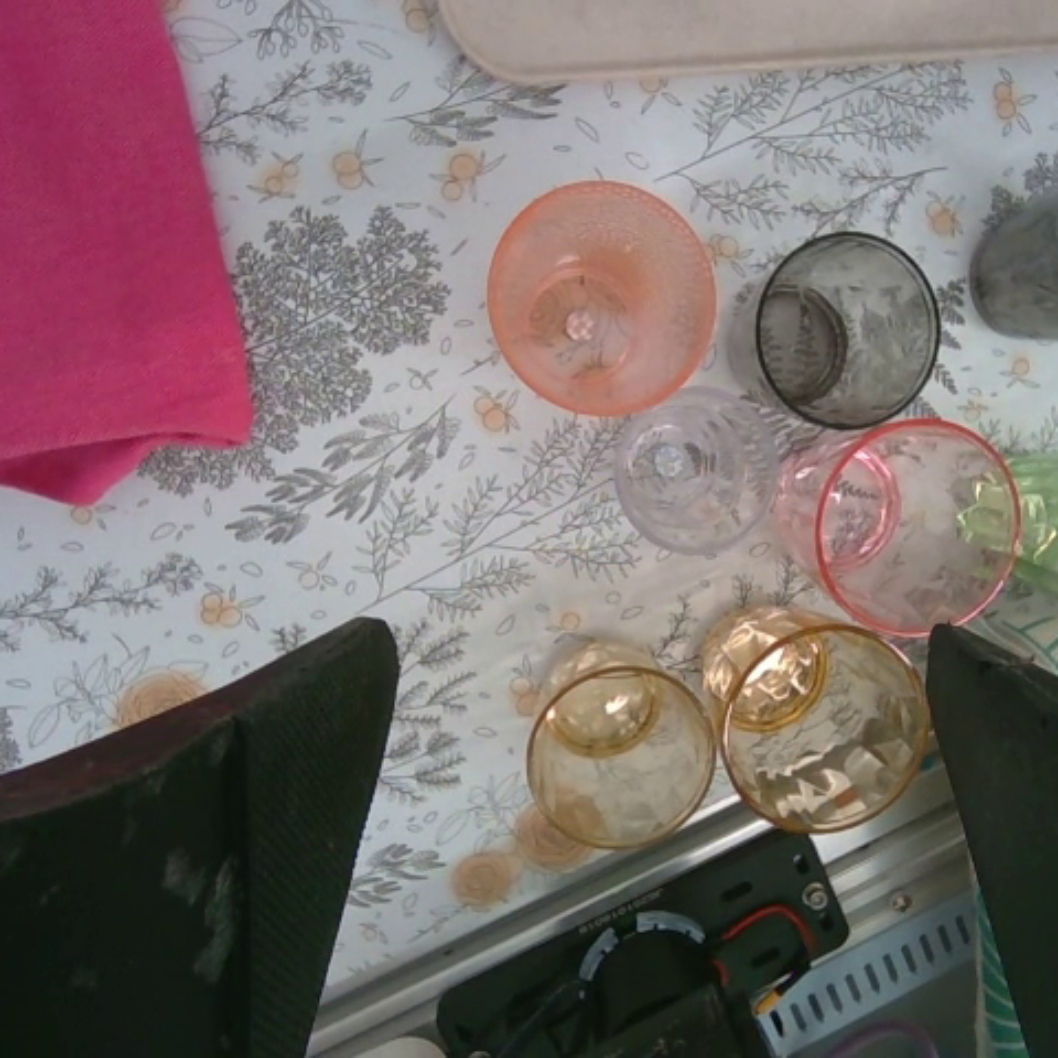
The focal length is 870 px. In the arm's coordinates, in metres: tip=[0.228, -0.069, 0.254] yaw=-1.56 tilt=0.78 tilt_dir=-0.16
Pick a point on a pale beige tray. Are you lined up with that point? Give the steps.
Pale beige tray: at (538, 42)
Spot straight below the gripper: (572, 517)
Gap right in the image ≈ -0.013 m
Gap up in the image ≈ 0.202 m
Image right, in the arm's axes = (cos(yaw), sin(yaw)) = (cos(-1.56), sin(-1.56)) = (0.011, -1.000)
Image up, in the arm's axes = (-sin(yaw), cos(yaw)) = (1.000, 0.011)
Move = gap right × image right + gap up × image up = -0.013 × (0.011, -1.000) + 0.202 × (1.000, 0.011) = (0.202, 0.015) m
Goal = tip + move = (0.228, -0.069) + (0.202, 0.015) = (0.430, -0.054) m
Length of the move = √(0.202² + 0.015²) = 0.203 m
Lined up (within 0.02 m)? 0.203 ≥ 0.02, so no
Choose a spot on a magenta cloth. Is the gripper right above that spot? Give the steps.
Magenta cloth: at (98, 340)
Spot straight below the gripper: (572, 517)
Gap right in the image ≈ -0.180 m
Gap up in the image ≈ 0.074 m
Image right, in the arm's axes = (cos(yaw), sin(yaw)) = (cos(-1.56), sin(-1.56)) = (0.011, -1.000)
Image up, in the arm's axes = (-sin(yaw), cos(yaw)) = (1.000, 0.011)
Move = gap right × image right + gap up × image up = -0.180 × (0.011, -1.000) + 0.074 × (1.000, 0.011) = (0.072, 0.181) m
Goal = tip + move = (0.228, -0.069) + (0.072, 0.181) = (0.300, 0.112) m
Length of the move = √(0.072² + 0.181²) = 0.195 m
Lined up (within 0.02 m)? 0.195 ≥ 0.02, so no
